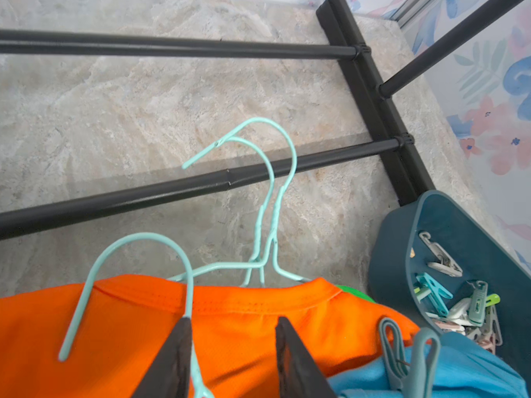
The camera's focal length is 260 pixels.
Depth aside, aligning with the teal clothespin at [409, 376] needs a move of 10.7 cm right and 8.4 cm down.
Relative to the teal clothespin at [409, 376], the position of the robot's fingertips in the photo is higher.
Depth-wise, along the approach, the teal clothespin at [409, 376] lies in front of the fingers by 2.8 cm.
